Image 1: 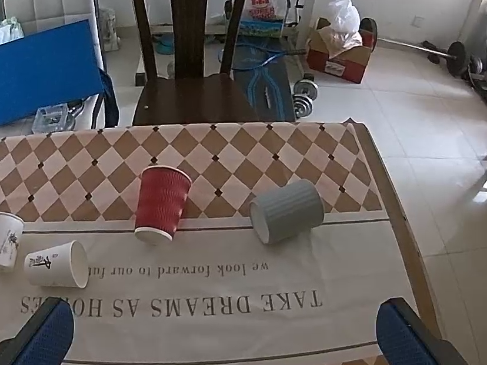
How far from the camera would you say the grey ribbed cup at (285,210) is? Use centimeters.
55.5 centimeters
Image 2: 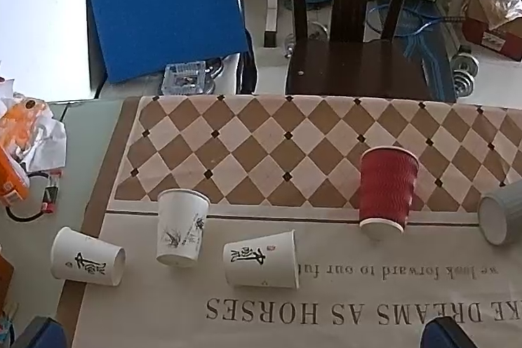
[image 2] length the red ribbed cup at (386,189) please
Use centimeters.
12.6 centimeters
